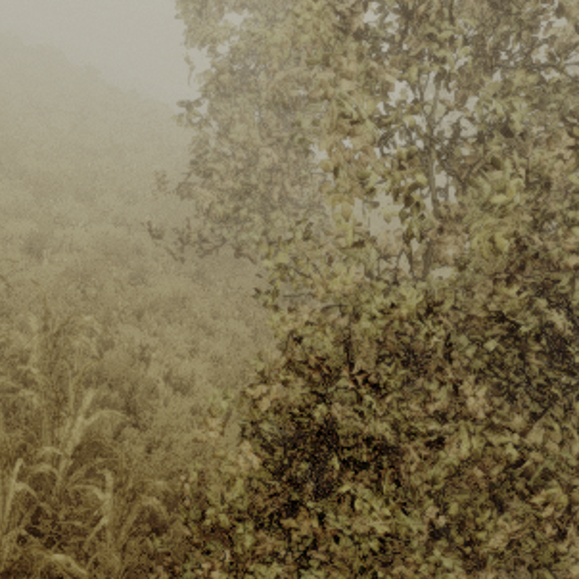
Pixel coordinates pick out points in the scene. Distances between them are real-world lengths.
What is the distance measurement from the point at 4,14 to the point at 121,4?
24.1 meters

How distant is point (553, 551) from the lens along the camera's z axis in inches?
173

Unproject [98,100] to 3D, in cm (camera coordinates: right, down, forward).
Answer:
(-560, -552, 1729)

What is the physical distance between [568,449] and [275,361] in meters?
2.11

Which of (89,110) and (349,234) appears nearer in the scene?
(349,234)

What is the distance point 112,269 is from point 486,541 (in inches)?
238

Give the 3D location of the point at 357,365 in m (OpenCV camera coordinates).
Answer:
(0.39, 0.45, 3.73)

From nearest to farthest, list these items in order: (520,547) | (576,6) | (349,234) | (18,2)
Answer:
(349,234)
(576,6)
(520,547)
(18,2)

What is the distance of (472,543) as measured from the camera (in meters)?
4.57

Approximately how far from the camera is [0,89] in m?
15.7

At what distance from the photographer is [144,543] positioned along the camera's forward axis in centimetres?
482

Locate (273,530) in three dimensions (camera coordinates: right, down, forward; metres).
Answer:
(-0.12, 1.48, 3.83)

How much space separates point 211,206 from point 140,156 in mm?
6940

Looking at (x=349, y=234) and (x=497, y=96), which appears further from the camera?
(x=497, y=96)

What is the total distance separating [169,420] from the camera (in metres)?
6.40

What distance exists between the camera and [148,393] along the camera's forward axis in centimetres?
692

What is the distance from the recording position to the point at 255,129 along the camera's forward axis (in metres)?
7.46

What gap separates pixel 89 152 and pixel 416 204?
10.7m

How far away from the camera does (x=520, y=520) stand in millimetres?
4426

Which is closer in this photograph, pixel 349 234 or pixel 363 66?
pixel 349 234

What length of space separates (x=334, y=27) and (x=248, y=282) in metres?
5.26

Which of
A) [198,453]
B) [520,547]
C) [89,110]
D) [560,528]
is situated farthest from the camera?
[89,110]

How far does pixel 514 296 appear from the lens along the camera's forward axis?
13.0 feet
